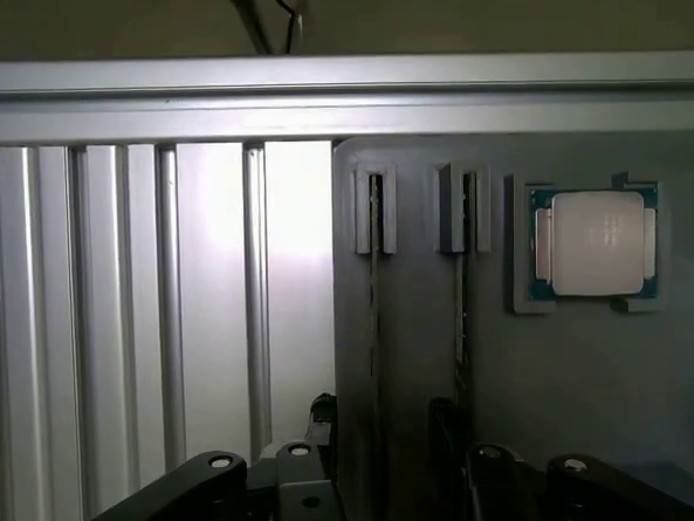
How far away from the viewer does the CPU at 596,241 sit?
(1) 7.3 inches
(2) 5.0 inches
1
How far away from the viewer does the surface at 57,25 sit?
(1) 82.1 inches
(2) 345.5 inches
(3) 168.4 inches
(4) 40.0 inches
4
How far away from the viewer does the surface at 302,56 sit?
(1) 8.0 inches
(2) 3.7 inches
1
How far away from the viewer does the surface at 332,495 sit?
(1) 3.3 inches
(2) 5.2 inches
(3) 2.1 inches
1
